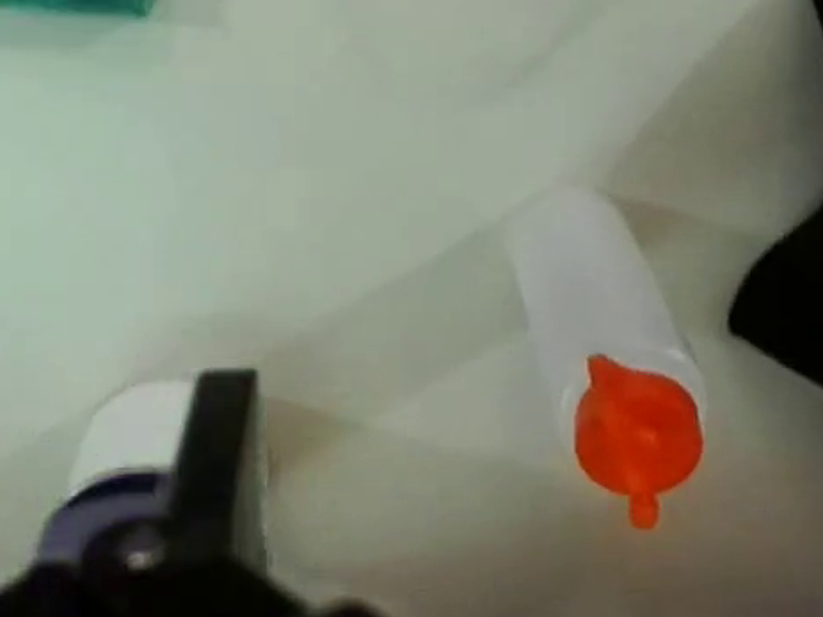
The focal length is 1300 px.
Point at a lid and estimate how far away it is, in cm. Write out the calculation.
Pixel: (640, 440)
Edges: (575, 427), (695, 466)
Size in the image = √((695 - 575)² + (466 - 427)²) = 126 px
Real size ≈ 3.9 cm
Depth = focal length · real size / size in the image = 1300 · 3.9 / 126 = 40.2 cm
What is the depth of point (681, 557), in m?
0.66
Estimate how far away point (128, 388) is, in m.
0.61
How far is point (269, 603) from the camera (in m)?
0.10
